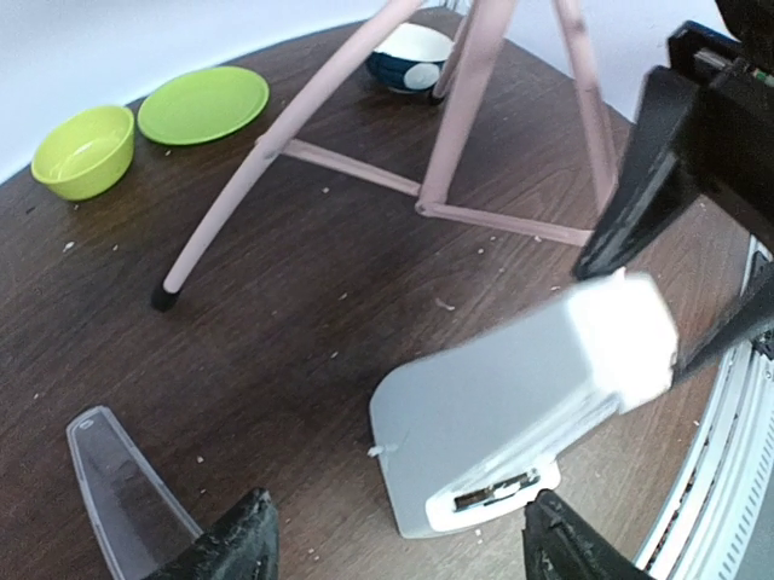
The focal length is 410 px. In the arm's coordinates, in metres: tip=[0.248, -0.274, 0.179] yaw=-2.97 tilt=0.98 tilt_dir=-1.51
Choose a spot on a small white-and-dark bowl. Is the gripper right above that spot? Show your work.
Small white-and-dark bowl: at (406, 61)
Going straight down, the gripper lands at: (357, 518)
Error right in the image: about 0.021 m
Error up in the image: about 0.429 m
Image right, in the arm's axes = (cos(yaw), sin(yaw)) = (cos(-2.97), sin(-2.97)) = (-0.985, -0.171)
Image up, in the arm's axes = (-sin(yaw), cos(yaw)) = (0.171, -0.985)
Move = error right * image right + error up * image up = 0.021 * (-0.985, -0.171) + 0.429 * (0.171, -0.985) = (0.053, -0.426) m
New position = tip + move = (0.248, -0.274) + (0.053, -0.426) = (0.301, -0.700) m
Distance to move = sqrt(0.053^2 + (-0.426)^2) = 0.429 m
Lined up (within 0.02 m)? 0.429 >= 0.02, so no
